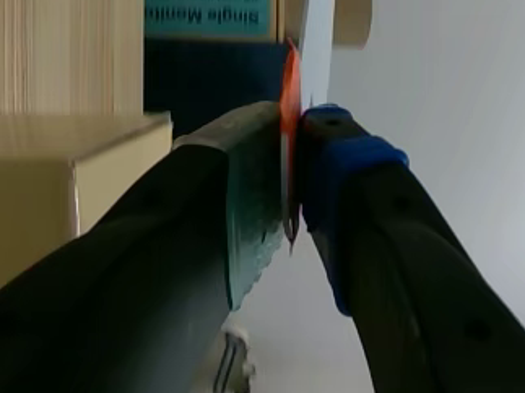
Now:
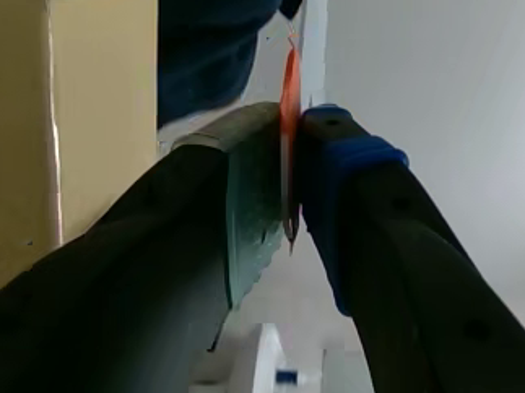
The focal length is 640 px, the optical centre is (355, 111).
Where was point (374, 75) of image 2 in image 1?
hidden
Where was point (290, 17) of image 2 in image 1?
hidden
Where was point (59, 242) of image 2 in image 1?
hidden
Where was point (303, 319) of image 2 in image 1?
out of view
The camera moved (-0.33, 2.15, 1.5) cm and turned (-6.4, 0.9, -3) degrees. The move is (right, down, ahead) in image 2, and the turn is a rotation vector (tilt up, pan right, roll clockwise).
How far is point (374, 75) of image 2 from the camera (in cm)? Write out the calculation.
Match in image 1: hidden, so can't triangulate
Estimated depth ~ 156.4 cm
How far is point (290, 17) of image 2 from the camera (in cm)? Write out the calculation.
Match in image 1: hidden, so can't triangulate
Estimated depth ~ 77.3 cm
